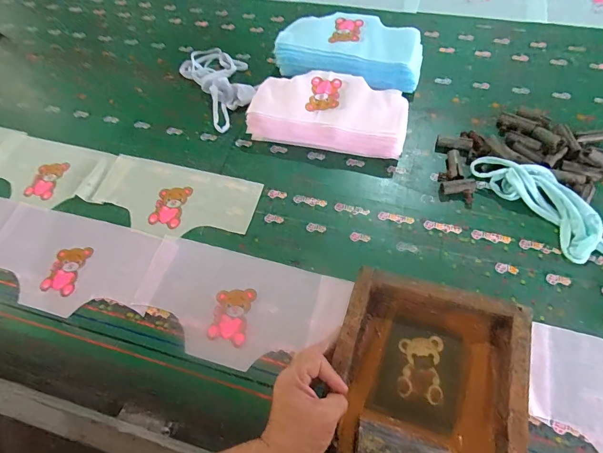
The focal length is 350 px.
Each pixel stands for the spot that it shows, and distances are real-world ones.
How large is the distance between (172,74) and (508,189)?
30.02 inches

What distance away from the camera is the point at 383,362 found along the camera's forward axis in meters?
0.506

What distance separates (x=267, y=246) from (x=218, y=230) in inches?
3.66

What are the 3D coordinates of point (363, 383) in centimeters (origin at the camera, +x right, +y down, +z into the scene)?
(8.6, 21.8, 48.5)

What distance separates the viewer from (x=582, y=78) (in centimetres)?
73.4

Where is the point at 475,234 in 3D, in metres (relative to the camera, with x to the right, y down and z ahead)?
(0.288, 0.014, 0.577)

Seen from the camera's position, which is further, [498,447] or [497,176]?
[497,176]

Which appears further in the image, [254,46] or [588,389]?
[254,46]

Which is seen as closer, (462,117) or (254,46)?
(462,117)

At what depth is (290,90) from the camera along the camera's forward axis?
27.08 inches

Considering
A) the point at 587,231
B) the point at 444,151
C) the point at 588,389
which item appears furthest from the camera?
the point at 444,151

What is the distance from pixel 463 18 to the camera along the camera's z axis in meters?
0.859

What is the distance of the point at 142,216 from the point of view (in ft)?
2.095

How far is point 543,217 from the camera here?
57.9 cm

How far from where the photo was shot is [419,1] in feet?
2.949

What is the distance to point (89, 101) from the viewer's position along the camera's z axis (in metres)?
0.805

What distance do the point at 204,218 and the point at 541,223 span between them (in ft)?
1.885

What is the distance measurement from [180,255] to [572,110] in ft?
2.606

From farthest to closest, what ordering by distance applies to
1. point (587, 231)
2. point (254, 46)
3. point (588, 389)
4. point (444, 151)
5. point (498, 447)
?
point (254, 46)
point (444, 151)
point (587, 231)
point (588, 389)
point (498, 447)

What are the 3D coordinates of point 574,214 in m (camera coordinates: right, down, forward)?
(0.439, -0.019, 0.561)

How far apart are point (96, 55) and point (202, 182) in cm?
52.9

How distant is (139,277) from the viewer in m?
0.583

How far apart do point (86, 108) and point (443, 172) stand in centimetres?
80.0
